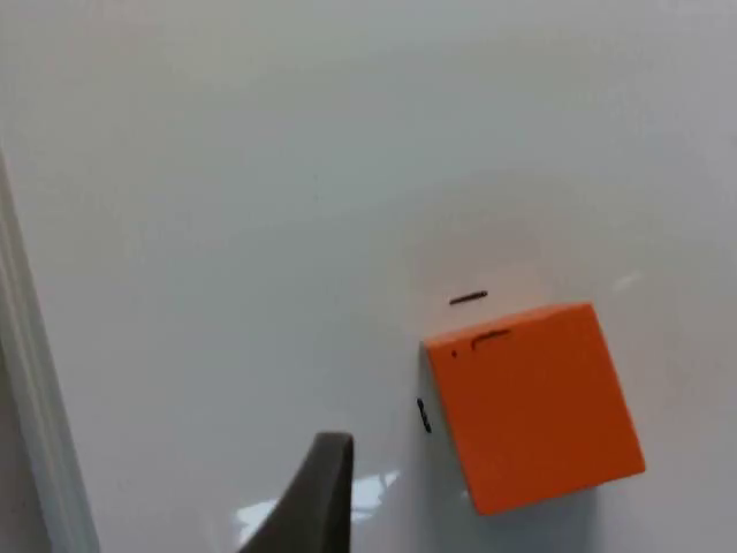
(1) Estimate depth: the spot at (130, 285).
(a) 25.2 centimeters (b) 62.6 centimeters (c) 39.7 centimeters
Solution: a
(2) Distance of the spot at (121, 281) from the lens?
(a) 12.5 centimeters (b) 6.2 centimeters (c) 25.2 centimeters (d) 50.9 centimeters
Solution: c
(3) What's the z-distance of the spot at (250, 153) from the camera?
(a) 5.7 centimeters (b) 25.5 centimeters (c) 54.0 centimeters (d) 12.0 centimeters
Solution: b
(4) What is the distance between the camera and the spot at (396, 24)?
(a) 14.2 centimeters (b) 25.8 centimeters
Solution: b
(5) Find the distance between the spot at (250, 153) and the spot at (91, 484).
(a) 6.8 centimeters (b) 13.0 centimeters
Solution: b
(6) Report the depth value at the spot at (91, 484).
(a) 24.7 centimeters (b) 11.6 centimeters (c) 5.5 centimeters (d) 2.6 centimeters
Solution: a
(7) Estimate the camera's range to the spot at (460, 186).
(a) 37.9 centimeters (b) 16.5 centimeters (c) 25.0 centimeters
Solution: c
